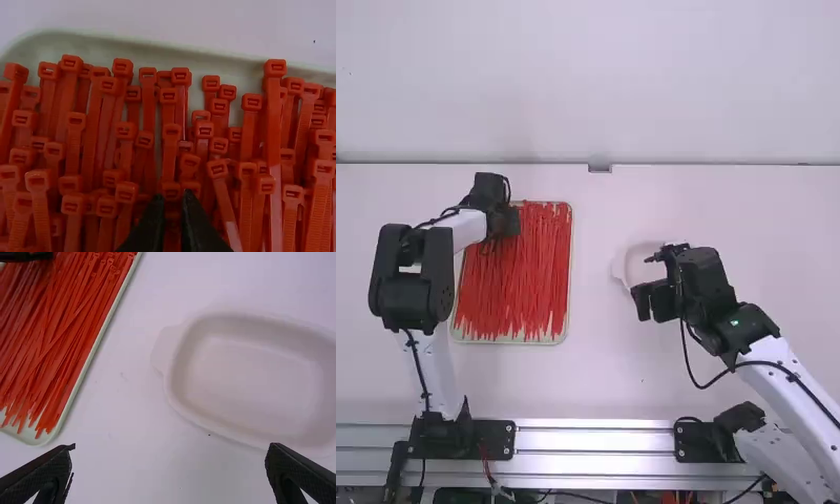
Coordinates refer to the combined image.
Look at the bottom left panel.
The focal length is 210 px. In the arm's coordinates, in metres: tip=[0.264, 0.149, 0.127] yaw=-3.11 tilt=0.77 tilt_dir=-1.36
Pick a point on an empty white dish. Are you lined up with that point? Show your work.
Empty white dish: at (251, 378)
Going straight down, the gripper lands at: (194, 449)
Offset right in the image ≈ 0.076 m
Offset up in the image ≈ 0.083 m
Image right, in the arm's axes = (cos(yaw), sin(yaw)) = (cos(-3.11), sin(-3.11)) = (-1.000, -0.032)
Image up, in the arm's axes = (-sin(yaw), cos(yaw)) = (0.032, -1.000)
Move = offset right × image right + offset up × image up = 0.076 × (-1.000, -0.032) + 0.083 × (0.032, -1.000) = (-0.073, -0.085) m
New position = tip + move = (0.264, 0.149) + (-0.073, -0.085) = (0.191, 0.064) m
Distance to move = √((-0.073)² + (-0.085)²) = 0.112 m
Lined up (within 0.02 m)? 0.112 ≥ 0.02, so no
